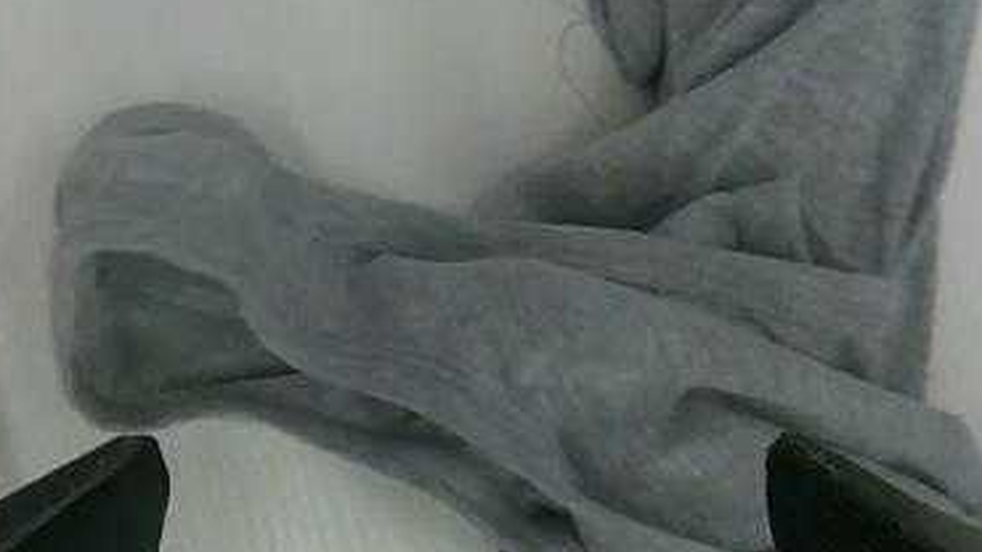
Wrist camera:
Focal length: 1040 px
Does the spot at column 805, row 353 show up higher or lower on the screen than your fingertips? higher
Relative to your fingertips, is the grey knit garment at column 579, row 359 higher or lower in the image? higher
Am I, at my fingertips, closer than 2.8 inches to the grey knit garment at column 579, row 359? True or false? false
